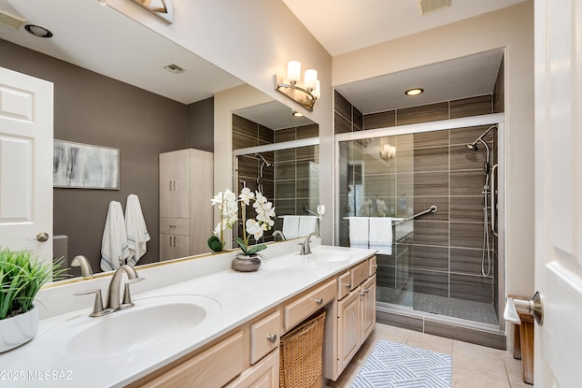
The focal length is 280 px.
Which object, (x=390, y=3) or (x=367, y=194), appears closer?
(x=390, y=3)

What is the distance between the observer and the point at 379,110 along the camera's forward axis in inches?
145

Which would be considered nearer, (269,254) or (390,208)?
(269,254)

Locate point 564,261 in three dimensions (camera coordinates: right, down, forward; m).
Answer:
(0.48, 0.12, 0.50)

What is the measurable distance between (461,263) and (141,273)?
10.6 feet

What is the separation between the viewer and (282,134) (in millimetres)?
2220

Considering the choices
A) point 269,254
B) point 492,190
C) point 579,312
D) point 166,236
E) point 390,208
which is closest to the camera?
point 579,312

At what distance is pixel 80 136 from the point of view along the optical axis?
1022 mm

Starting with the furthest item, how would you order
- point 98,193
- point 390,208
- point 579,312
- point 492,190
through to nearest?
point 390,208, point 492,190, point 98,193, point 579,312

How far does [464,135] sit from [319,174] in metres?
1.60

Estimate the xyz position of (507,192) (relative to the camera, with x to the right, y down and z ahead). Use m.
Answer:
(1.70, -0.01, 2.20)

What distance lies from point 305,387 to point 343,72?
2736mm

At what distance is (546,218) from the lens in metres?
0.58

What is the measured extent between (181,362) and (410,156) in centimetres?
306

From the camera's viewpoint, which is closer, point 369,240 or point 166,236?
point 166,236

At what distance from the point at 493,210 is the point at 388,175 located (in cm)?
106

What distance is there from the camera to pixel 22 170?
2.85ft

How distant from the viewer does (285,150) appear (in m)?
2.25

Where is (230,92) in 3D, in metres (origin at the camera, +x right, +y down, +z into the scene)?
(-0.37, -0.62, 1.68)

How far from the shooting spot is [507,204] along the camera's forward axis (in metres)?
2.19

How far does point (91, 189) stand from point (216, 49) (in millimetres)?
1005

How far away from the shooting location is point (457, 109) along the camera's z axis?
3261 millimetres

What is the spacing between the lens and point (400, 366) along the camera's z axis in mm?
2029
